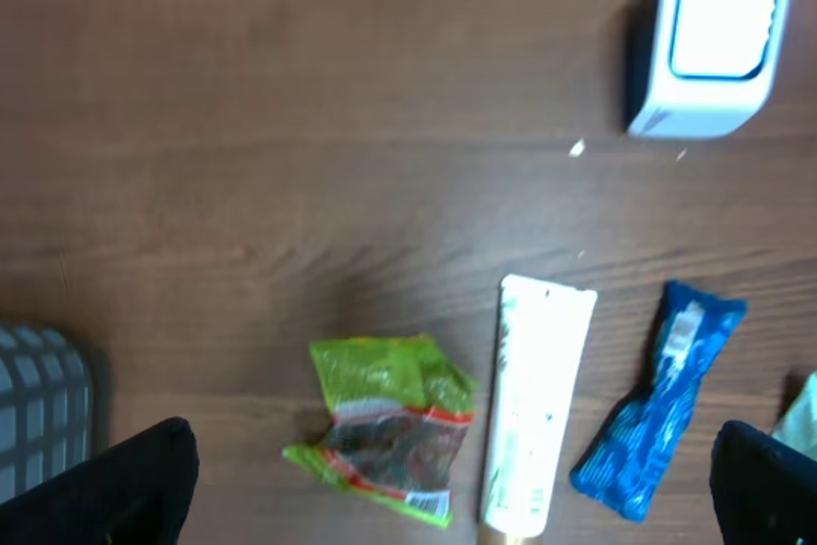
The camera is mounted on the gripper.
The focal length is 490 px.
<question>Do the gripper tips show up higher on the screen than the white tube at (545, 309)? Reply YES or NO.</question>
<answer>NO</answer>
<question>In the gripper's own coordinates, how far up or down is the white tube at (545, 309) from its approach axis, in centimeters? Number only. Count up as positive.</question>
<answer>-13</answer>
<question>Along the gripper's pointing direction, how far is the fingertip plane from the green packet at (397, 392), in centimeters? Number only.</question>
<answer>21</answer>
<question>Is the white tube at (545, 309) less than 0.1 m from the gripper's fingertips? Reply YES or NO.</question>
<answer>NO</answer>
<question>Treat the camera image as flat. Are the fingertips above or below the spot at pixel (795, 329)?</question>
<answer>below</answer>
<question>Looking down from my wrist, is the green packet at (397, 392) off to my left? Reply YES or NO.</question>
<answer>YES</answer>
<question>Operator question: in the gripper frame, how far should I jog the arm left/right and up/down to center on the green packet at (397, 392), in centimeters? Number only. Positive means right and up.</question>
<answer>[-4, -16]</answer>
